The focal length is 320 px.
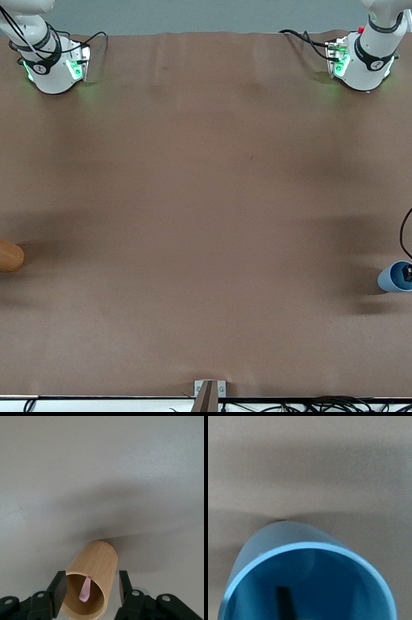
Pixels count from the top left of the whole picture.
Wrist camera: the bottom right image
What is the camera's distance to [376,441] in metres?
0.240

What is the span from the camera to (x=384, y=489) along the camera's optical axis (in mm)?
248

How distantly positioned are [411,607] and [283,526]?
134 millimetres

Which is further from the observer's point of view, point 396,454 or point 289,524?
point 396,454

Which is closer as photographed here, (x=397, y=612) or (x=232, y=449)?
(x=232, y=449)

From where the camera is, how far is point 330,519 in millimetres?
244

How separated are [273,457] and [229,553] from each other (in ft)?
0.257

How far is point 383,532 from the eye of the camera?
0.833ft

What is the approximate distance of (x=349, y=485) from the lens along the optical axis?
0.242 m

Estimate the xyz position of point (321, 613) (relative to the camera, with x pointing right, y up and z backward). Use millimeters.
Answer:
(6, -57, -199)

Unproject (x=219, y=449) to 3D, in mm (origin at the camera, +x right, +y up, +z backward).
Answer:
(-65, 49, -219)

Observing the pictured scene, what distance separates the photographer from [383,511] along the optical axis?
25.1 centimetres

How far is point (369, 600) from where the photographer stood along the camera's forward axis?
0.533 ft

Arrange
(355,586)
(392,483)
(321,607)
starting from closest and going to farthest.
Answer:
(355,586) → (321,607) → (392,483)

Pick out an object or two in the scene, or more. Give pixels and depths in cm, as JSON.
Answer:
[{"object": "cup", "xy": [337, 579], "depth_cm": 20.4}]

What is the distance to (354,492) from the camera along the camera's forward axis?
244mm

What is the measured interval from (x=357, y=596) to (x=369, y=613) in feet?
0.053

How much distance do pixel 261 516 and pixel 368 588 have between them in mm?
101
